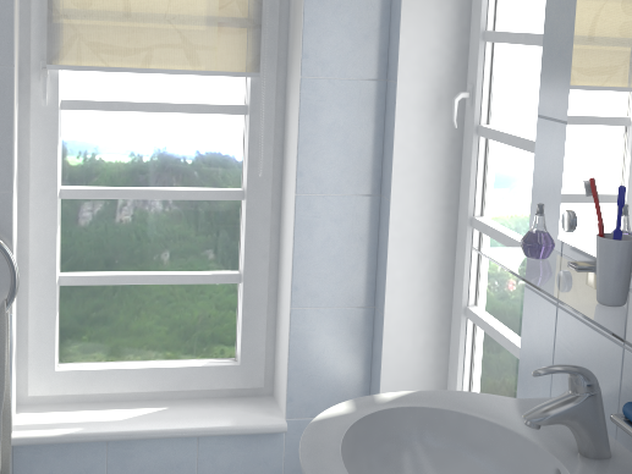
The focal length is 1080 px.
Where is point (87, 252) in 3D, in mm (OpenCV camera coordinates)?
(-662, 42, 3194)

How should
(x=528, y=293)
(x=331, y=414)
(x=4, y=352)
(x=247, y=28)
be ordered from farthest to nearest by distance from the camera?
(x=247, y=28)
(x=4, y=352)
(x=528, y=293)
(x=331, y=414)

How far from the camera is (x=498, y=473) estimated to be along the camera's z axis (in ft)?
5.94

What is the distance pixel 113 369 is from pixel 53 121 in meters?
0.75

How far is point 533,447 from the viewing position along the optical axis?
175cm

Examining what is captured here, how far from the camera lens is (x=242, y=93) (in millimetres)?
3194

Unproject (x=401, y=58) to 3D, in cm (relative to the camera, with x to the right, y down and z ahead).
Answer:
(24, -49, 296)

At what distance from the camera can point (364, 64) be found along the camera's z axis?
9.98ft

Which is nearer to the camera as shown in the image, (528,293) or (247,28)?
(528,293)

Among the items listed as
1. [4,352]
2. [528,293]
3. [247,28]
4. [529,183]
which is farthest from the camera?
[247,28]

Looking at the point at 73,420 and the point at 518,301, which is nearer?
the point at 518,301

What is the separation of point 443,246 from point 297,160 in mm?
483

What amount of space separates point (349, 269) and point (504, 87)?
0.73 metres

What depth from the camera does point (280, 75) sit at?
3210mm

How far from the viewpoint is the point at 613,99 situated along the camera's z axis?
1.74m

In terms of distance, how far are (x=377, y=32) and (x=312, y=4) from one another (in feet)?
0.66

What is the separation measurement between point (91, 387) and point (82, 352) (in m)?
0.11

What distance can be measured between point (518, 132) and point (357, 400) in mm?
1035

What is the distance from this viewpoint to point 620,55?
1714 mm

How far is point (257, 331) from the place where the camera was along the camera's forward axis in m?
3.34

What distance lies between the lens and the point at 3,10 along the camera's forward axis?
9.24 ft

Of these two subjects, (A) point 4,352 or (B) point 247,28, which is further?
(B) point 247,28

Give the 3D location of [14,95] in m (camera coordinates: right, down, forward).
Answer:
(-0.79, -0.37, 2.87)
